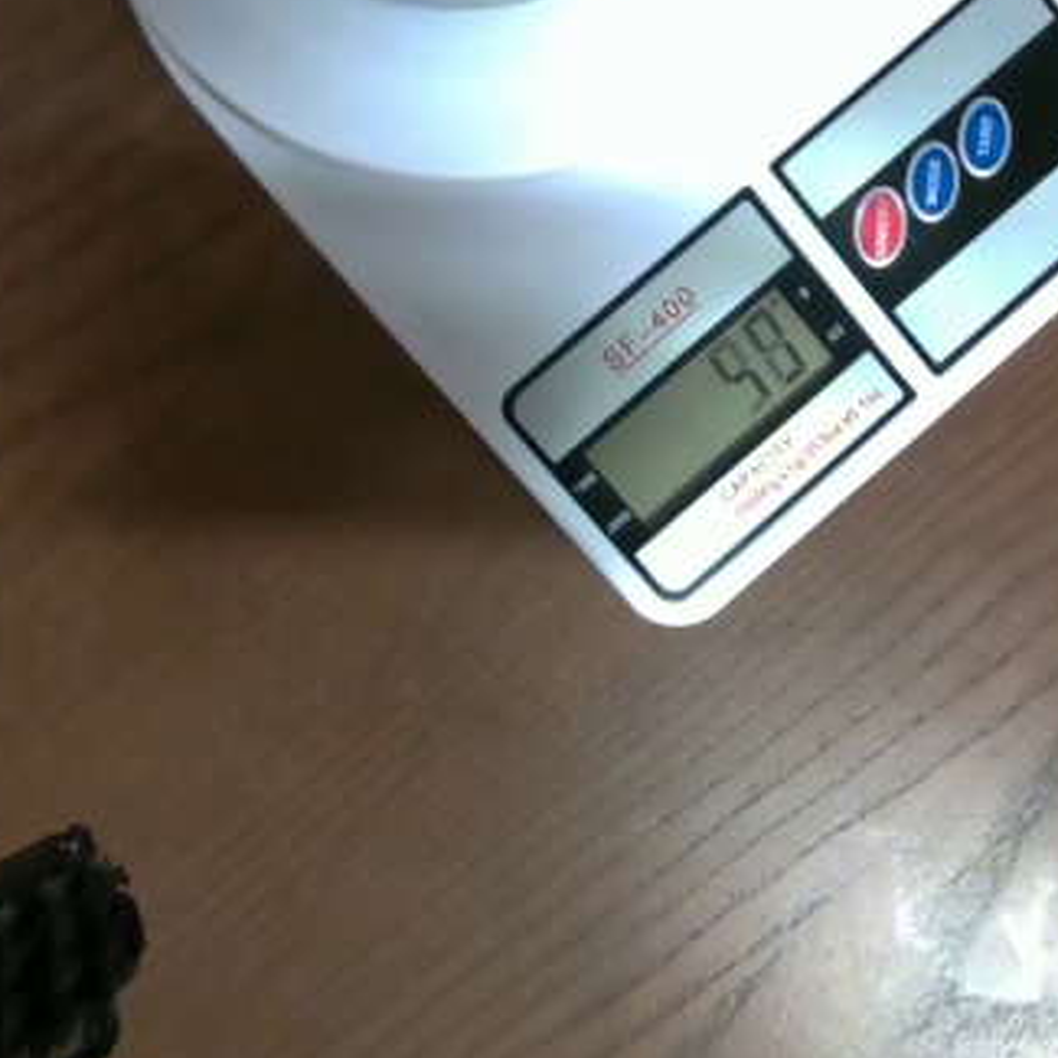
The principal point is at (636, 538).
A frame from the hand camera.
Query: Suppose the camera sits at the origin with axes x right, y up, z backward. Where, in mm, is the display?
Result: [24, 34, -217]
